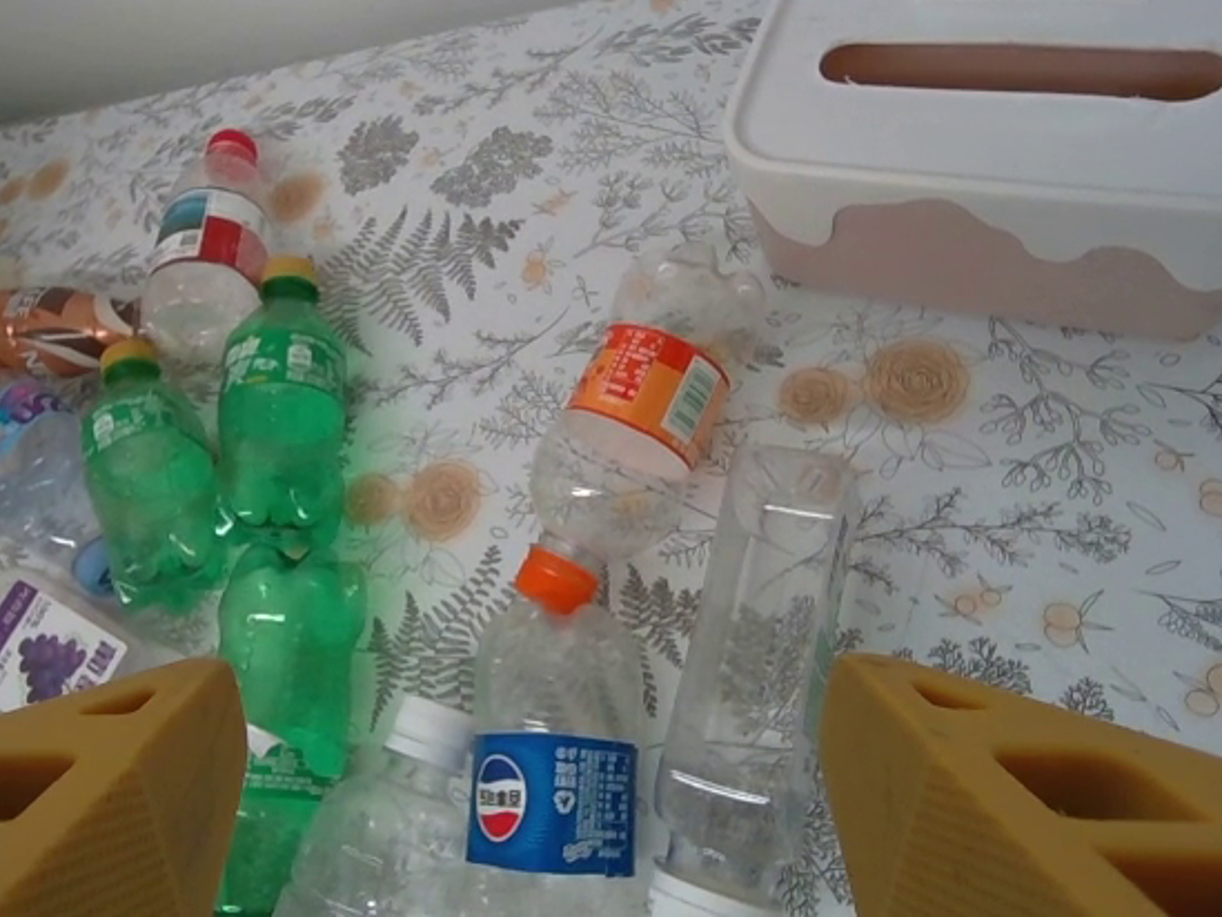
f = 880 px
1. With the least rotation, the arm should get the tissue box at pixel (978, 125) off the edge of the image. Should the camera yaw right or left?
left
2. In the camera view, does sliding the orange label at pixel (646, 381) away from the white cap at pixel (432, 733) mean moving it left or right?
right
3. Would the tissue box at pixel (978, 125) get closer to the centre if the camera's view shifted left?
no
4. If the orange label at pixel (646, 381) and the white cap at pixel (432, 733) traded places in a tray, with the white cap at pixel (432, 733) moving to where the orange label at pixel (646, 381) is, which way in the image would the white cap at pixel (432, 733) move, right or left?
right
